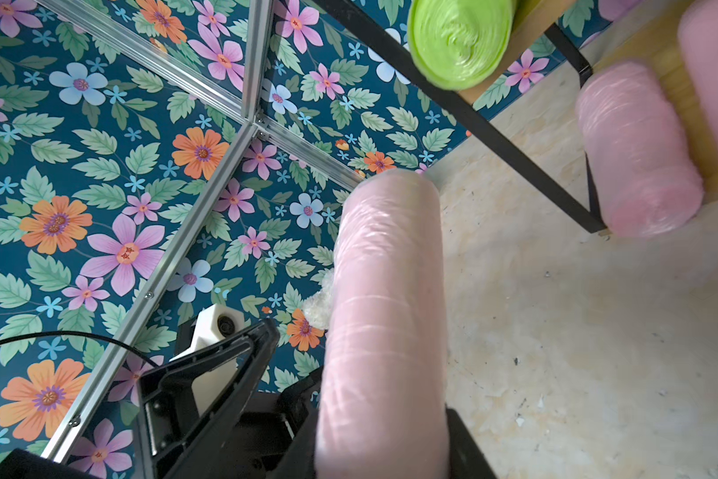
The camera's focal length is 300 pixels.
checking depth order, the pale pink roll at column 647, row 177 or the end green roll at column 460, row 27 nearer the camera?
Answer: end green roll
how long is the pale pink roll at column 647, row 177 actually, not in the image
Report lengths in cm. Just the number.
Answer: 13.3
